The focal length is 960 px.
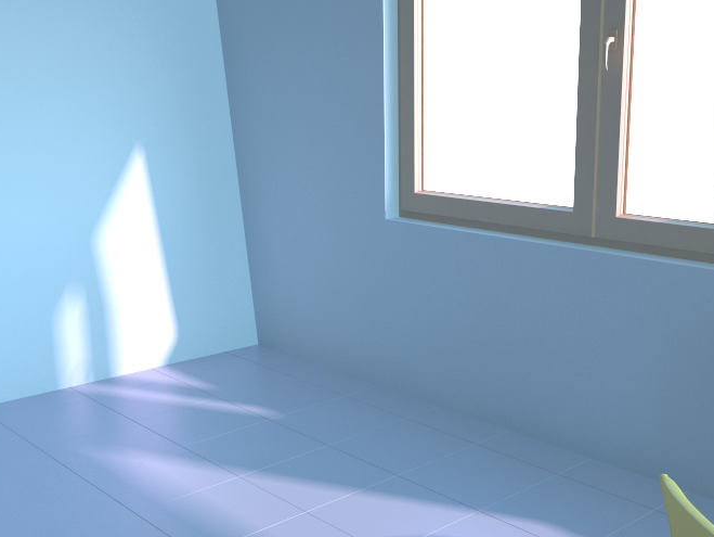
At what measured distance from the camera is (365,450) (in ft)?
11.0

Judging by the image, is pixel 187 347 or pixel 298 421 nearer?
pixel 298 421

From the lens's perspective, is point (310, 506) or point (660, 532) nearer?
point (660, 532)

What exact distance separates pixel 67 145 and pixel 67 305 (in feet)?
2.20

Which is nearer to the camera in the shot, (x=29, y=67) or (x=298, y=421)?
(x=298, y=421)

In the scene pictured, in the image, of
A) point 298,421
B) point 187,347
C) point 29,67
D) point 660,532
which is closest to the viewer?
point 660,532

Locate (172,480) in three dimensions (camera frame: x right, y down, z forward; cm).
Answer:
(-61, 70, 314)

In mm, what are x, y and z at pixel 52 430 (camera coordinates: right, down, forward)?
(-1154, 611, 3596)

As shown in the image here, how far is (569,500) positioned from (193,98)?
252cm

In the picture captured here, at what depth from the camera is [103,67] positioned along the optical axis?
162 inches

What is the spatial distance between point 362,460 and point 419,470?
0.69 ft

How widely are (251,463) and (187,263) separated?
1401 mm

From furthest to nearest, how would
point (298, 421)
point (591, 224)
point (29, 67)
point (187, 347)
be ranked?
1. point (187, 347)
2. point (29, 67)
3. point (298, 421)
4. point (591, 224)

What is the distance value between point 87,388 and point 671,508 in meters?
3.08

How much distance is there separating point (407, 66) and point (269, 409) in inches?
56.6

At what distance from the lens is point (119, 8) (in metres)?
4.17

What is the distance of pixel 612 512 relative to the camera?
2880mm

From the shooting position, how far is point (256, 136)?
442 cm

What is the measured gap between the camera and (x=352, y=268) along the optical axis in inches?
160

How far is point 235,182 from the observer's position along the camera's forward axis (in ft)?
15.0

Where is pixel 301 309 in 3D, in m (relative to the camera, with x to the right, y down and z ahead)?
(-0.25, 0.19, 4.37)

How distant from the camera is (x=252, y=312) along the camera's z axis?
465cm

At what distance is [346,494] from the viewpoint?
3.02m
